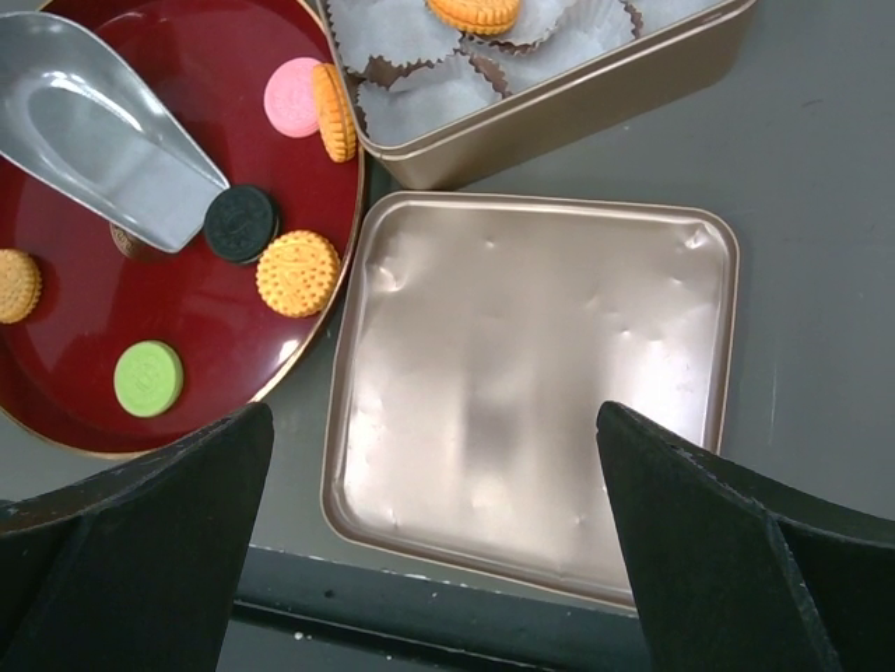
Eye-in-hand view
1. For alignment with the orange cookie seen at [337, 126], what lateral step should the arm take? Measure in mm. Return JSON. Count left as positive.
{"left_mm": 54}
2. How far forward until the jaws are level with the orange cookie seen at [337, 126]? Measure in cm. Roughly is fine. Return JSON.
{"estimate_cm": 19}
